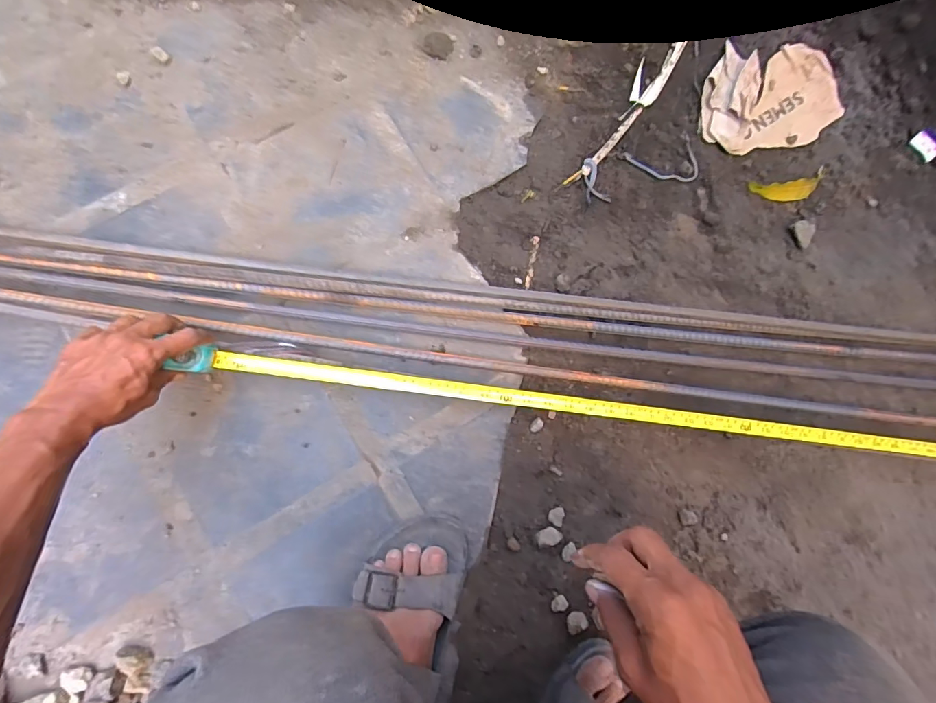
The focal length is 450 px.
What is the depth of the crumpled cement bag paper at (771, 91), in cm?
65.1
